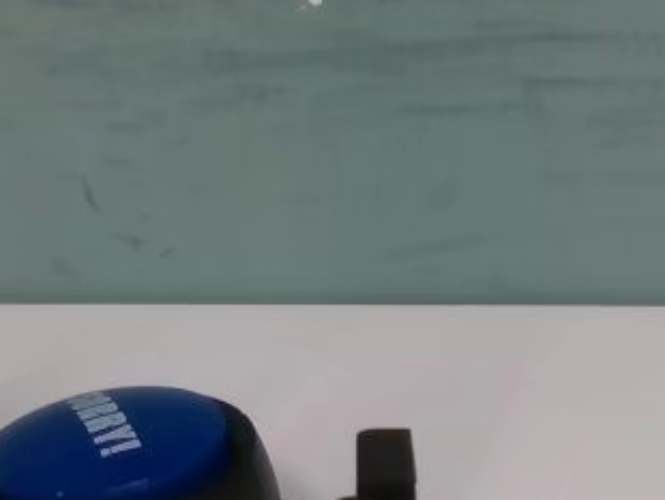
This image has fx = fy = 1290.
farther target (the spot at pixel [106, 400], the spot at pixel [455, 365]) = spot at pixel [455, 365]
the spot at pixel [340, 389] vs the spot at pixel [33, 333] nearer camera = spot at pixel [340, 389]
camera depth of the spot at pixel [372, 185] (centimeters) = 50.4
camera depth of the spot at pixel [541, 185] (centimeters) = 48.5
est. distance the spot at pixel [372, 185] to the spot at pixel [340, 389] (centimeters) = 9.5
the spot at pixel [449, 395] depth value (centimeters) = 43.0
